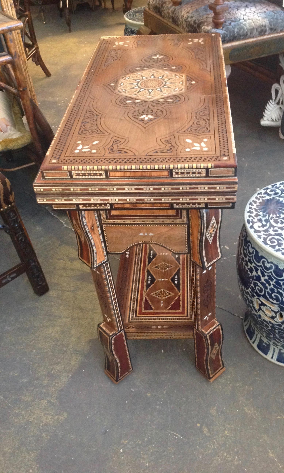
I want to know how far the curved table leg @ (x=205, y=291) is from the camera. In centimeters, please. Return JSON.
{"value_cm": 164.0}
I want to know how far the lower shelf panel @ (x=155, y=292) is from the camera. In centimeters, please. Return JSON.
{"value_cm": 199.5}
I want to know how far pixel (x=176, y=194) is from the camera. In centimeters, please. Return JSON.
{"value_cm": 139.1}
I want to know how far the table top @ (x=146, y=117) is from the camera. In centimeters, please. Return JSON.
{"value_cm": 154.6}
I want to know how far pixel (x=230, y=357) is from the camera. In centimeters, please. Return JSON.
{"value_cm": 189.6}
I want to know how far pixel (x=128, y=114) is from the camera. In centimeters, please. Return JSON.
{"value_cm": 157.0}
